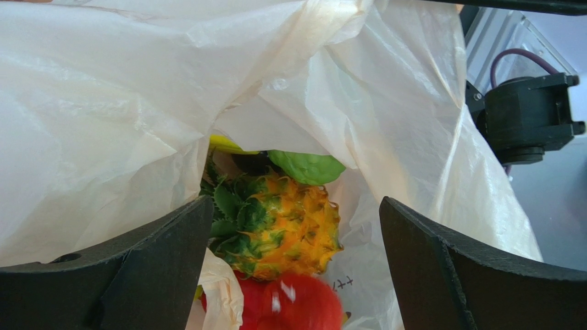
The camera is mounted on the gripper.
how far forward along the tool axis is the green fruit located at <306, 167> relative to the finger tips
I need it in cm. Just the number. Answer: 6.2
